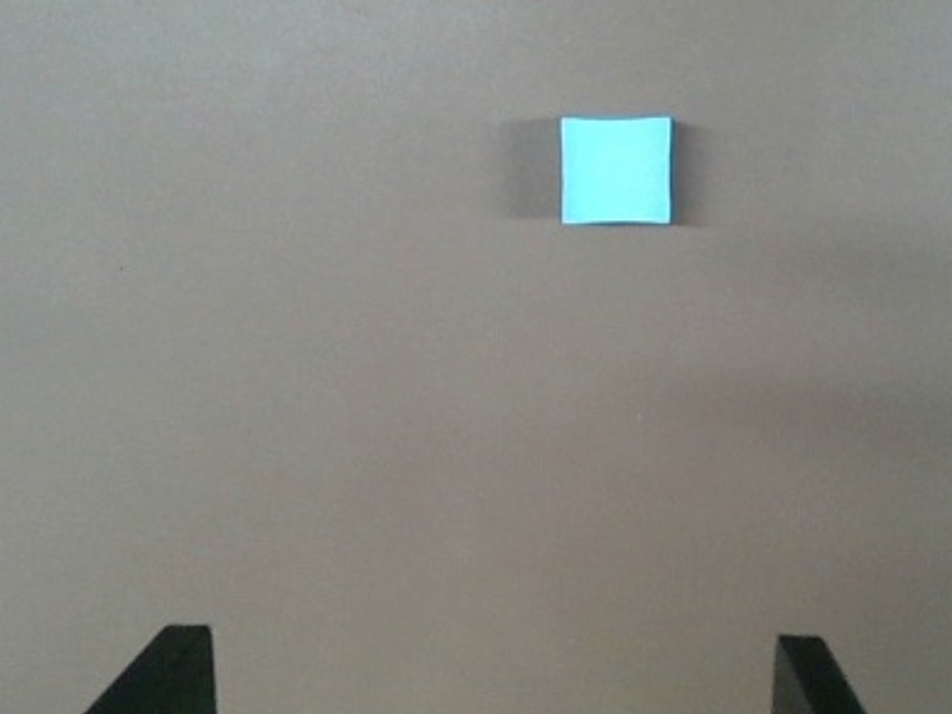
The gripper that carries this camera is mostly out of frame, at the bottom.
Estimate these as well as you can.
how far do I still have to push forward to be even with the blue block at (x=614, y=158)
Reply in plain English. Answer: Along the tool axis, the blue block at (x=614, y=158) sits beyond the tool tip by 383 mm.
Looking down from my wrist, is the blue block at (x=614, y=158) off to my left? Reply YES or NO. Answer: NO.
